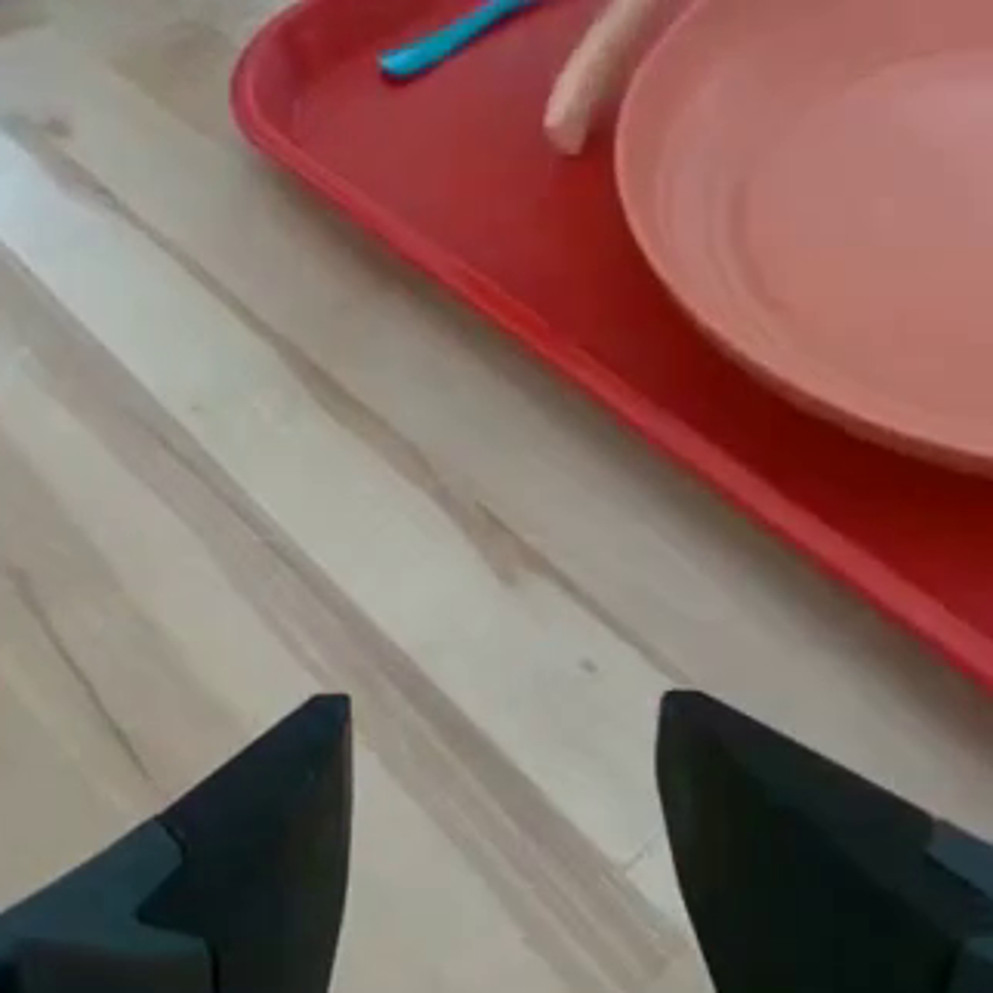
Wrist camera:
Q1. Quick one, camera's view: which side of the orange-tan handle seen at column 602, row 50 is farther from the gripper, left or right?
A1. right

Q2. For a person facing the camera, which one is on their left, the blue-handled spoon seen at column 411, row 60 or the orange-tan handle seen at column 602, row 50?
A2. the orange-tan handle

